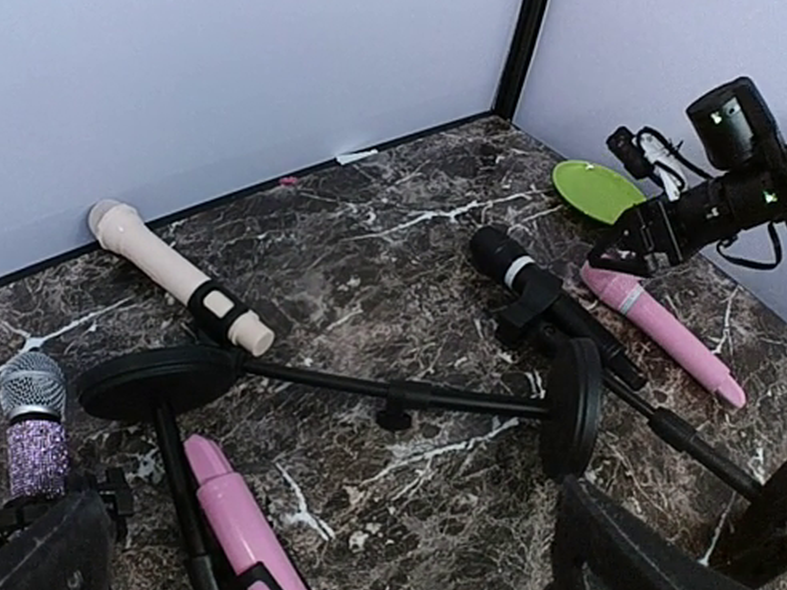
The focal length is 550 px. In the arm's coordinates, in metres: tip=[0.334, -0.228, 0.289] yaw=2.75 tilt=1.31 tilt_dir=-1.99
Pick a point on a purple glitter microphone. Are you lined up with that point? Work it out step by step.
Purple glitter microphone: pixel (32, 386)
Going straight down, the gripper lands: below the picture
Offset right in the picture ~ -0.172 m
Offset up in the picture ~ 0.147 m
Picture right, in the arm's axes = (cos(yaw), sin(yaw)) = (cos(2.75), sin(2.75)) = (-0.924, 0.382)
Picture up, in the arm's axes = (-sin(yaw), cos(yaw)) = (-0.382, -0.924)
Move = offset right * picture right + offset up * picture up = -0.172 * (-0.924, 0.382) + 0.147 * (-0.382, -0.924) = (0.103, -0.202) m
Goal = tip + move = (0.334, -0.228) + (0.103, -0.202) = (0.437, -0.430) m
Length of the move = sqrt(0.103**2 + (-0.202)**2) = 0.227 m
Lined up (within 0.02 m)? 0.227 >= 0.02, so no
